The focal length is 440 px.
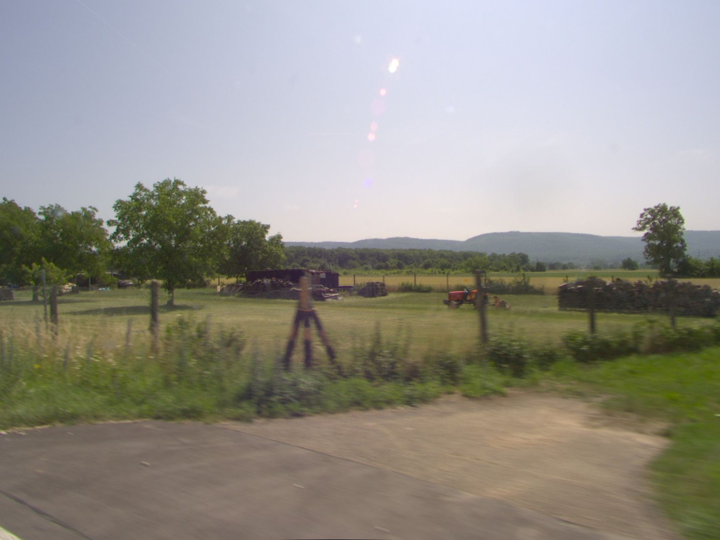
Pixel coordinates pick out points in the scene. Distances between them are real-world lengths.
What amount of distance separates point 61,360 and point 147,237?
25.0m

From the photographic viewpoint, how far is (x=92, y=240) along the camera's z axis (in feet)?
127

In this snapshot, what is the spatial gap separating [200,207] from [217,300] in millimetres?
9045

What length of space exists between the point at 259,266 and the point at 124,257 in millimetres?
19501

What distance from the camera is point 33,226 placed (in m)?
38.7

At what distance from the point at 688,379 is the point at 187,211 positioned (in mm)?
28792

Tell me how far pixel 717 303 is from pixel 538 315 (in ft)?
26.6

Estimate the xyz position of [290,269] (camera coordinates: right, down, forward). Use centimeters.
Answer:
(-626, -1, 3912)

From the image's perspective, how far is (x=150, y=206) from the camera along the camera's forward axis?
29.3 m

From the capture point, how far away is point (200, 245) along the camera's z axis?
102 ft

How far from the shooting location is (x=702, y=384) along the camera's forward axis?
8.21 meters

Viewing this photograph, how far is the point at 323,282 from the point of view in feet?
134

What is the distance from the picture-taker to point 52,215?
4032 centimetres

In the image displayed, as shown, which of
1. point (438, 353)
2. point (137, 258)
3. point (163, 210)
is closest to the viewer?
point (438, 353)

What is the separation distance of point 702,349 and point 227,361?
40.7ft

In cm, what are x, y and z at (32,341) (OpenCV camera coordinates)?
(-602, 127, 772)

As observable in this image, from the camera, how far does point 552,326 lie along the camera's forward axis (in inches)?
755

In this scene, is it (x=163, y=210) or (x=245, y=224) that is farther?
(x=245, y=224)

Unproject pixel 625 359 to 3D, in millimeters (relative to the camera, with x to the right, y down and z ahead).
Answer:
(5962, 1944, 10354)

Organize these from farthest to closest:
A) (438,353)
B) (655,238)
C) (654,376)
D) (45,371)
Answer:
(655,238)
(654,376)
(438,353)
(45,371)

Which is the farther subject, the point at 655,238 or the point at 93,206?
the point at 655,238

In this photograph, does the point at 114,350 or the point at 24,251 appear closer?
the point at 114,350

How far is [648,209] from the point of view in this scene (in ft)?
245
